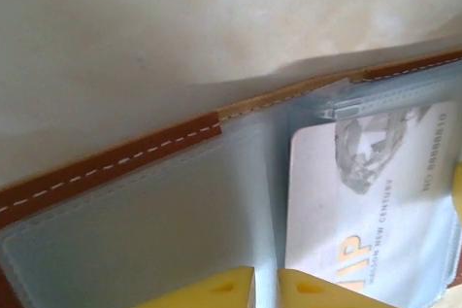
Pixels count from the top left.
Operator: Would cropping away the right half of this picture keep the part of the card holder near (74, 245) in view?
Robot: yes
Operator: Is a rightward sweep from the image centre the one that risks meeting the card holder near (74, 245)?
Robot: no
